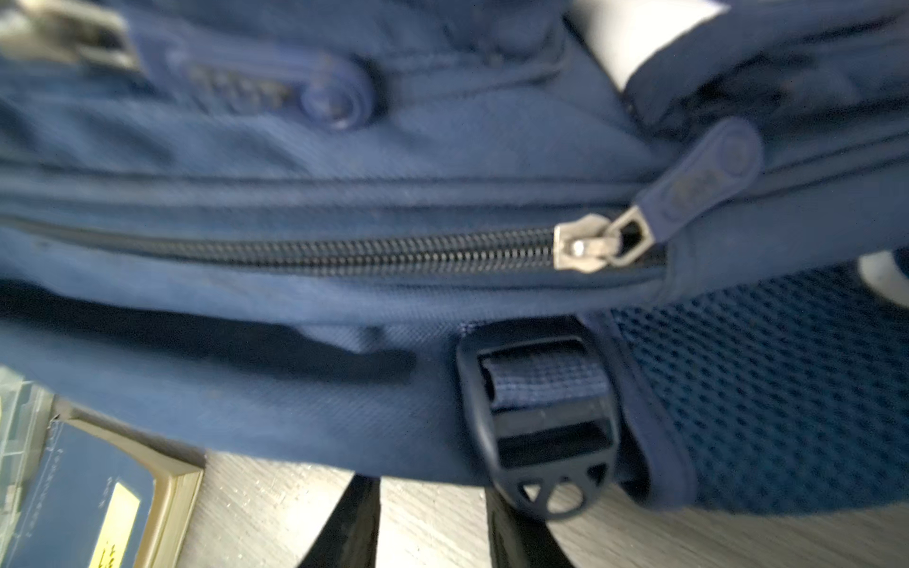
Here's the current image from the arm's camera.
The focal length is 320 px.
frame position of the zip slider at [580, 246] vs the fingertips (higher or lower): higher
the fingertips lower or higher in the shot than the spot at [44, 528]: higher
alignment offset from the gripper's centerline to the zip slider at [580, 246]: right by 30 millimeters and up by 65 millimeters
